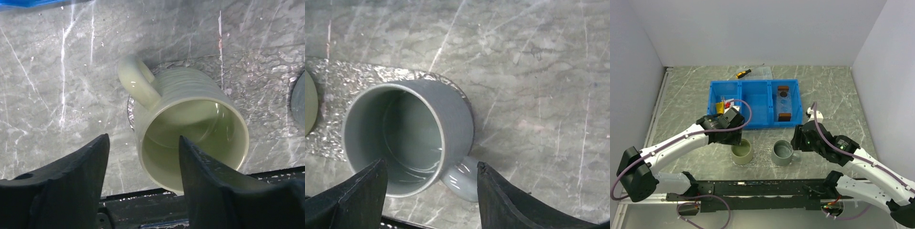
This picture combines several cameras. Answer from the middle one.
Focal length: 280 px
how far ahead along the gripper direction is the grey mug at 408,132
About 0.109m
What's the horizontal offset of the grey mug at 408,132 from the tool tip in this view?
Left: 0.030m
